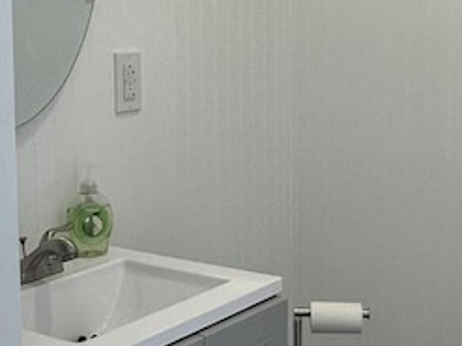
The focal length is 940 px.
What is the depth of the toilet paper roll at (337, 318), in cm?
184.6
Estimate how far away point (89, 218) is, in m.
1.787
